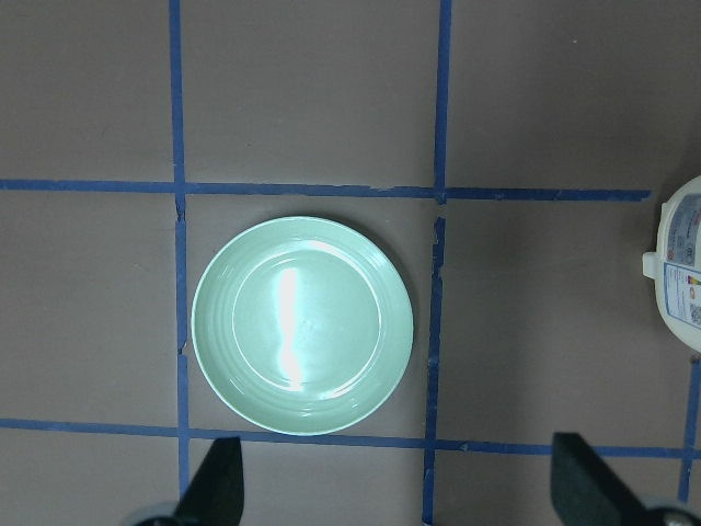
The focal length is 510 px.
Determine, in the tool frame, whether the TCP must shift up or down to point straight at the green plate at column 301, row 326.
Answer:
down
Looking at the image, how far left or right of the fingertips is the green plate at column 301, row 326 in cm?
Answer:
left 6.1 centimeters
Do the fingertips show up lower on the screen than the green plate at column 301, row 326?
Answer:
yes
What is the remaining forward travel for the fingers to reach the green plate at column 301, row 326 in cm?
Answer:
31.5 centimeters
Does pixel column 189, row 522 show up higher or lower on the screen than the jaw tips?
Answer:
lower
